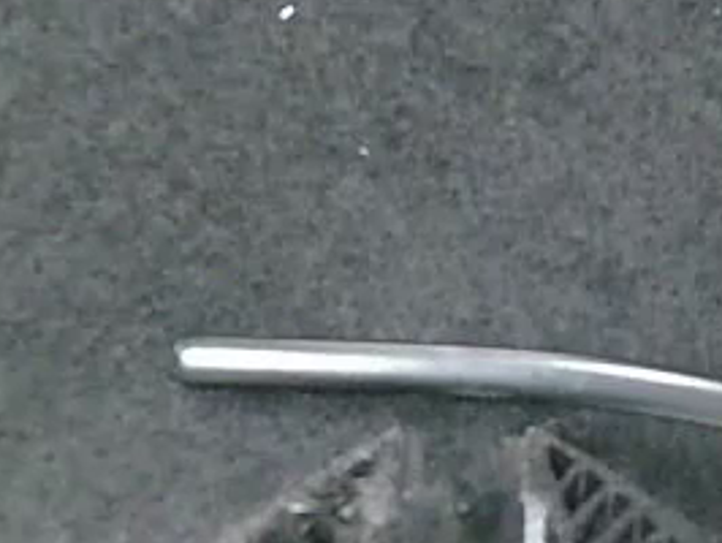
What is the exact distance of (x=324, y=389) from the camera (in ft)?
0.46

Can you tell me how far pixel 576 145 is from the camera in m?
0.14

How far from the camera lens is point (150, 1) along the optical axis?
0.453 feet

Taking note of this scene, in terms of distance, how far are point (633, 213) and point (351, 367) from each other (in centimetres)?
3.9

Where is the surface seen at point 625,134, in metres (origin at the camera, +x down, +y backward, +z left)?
(-0.017, -0.146, -0.032)

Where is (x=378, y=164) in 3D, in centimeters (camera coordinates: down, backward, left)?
(-1.2, -14.1, -0.2)

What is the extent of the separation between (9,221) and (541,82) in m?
0.06

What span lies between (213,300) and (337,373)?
0.02 metres

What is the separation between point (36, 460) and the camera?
136 millimetres

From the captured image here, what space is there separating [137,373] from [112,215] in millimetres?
17

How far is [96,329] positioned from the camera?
0.14 meters

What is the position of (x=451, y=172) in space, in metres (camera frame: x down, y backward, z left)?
(-0.011, -0.143, -0.010)

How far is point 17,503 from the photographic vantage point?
0.14m

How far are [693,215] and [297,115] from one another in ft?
0.16

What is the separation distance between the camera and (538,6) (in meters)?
0.14

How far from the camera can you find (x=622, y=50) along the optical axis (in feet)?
0.48

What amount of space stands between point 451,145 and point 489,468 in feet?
0.12

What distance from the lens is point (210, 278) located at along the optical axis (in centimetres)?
13.9
